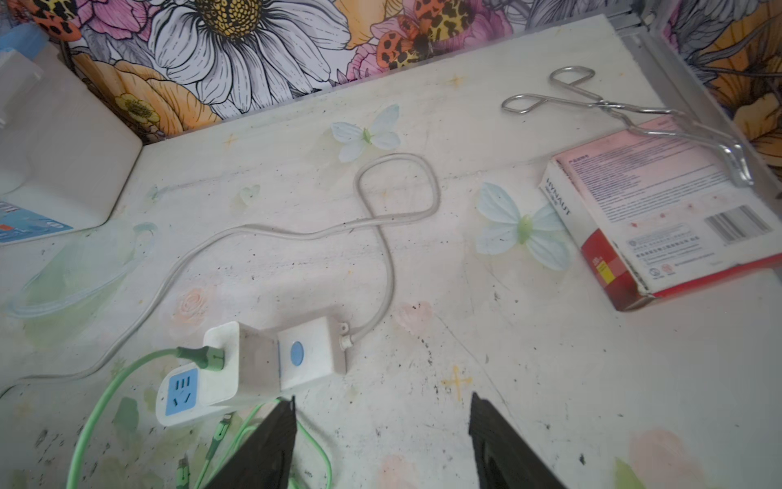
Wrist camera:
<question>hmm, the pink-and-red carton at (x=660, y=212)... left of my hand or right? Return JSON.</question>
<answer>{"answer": "right"}</answer>
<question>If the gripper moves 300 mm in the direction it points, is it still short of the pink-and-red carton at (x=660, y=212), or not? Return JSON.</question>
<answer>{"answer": false}</answer>
